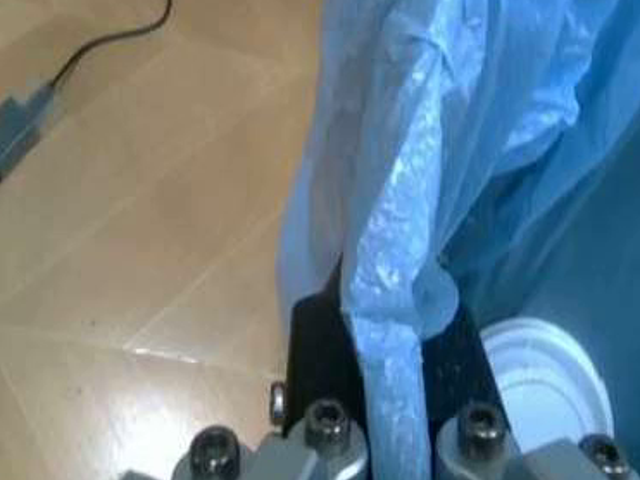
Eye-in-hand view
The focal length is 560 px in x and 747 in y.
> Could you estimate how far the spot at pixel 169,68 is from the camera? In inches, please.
Approx. 35.5 in.
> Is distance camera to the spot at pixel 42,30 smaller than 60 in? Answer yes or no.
Yes.
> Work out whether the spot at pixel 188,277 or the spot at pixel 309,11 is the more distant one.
The spot at pixel 309,11.
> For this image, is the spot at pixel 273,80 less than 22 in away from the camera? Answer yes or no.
No.
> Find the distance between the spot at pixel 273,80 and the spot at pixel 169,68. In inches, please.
Approx. 6.5 in.
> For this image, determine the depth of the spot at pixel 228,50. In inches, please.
Approx. 36.5 in.
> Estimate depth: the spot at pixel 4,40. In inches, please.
Approx. 34.3 in.
